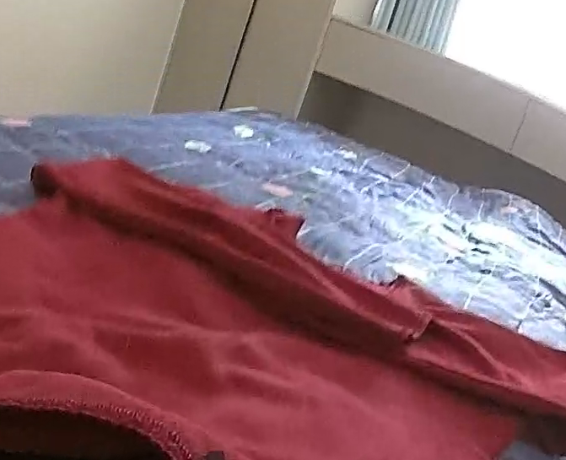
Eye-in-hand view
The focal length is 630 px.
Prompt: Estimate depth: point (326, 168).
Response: 111.4 centimetres

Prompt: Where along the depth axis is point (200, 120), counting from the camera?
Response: 115.9 centimetres

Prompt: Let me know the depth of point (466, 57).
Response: 244.3 centimetres

